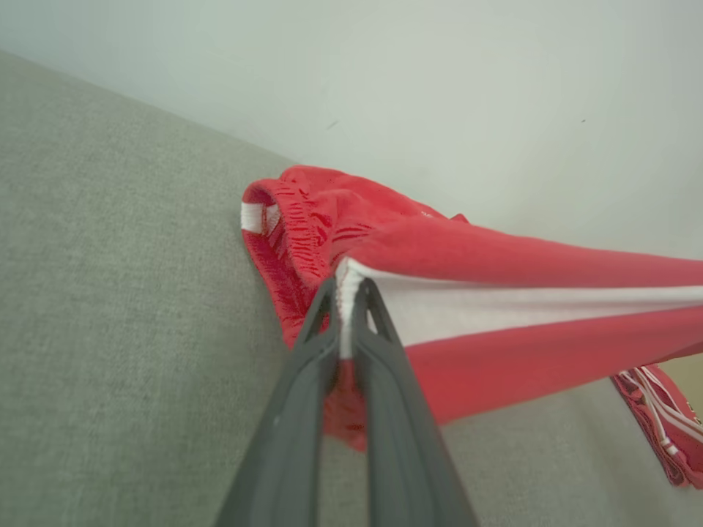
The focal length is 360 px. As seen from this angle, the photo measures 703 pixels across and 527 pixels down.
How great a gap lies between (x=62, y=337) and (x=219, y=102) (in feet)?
1.35

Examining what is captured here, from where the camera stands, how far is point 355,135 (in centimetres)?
54.3

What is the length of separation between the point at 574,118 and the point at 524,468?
1.969ft

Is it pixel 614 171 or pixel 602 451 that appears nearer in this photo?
pixel 602 451

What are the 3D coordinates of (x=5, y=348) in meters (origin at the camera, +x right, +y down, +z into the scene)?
(-0.128, 0.031, 0.120)

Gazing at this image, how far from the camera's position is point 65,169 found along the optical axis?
191 millimetres

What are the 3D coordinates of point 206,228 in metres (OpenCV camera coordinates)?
(-0.090, -0.022, 0.219)

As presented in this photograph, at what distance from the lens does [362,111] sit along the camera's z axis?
0.52 metres

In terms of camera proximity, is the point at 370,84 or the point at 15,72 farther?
the point at 370,84

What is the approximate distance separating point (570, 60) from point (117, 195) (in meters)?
0.64

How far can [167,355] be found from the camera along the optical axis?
0.15 m

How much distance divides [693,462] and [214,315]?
0.49m

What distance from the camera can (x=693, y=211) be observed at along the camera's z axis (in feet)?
2.90

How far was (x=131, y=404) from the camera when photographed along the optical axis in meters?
0.13

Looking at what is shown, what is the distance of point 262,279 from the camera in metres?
0.21

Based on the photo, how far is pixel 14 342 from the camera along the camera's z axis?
0.12 m

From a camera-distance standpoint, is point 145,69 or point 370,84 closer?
point 145,69

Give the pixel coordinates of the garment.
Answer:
(493, 323)
